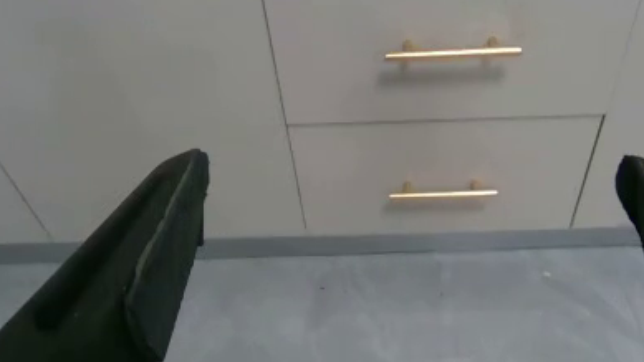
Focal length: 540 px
[request] For the drawers seen at 454,9 and pixel 461,240, which is farther from the camera? Answer in a sentence.
[reply] Pixel 461,240 sits farther back.
[request] Give me the range from the camera to pixel 623,250. Answer in a sentence.
[reply] Pixel 623,250 sits about 81 centimeters away.
[request] 100 centimeters: is pixel 310,5 farther than that from the camera? (Y/N)
[reply] N
[request] pixel 474,306 or pixel 439,90 nearer to camera
Tell me briefly.
[reply] pixel 439,90
[request] How far does the camera sit from pixel 520,154? Answer in a sentence.
[reply] Pixel 520,154 sits about 70 centimeters away.
[request] depth from camera for pixel 254,225
Tell me briefly.
[reply] Maybe 84 centimeters.
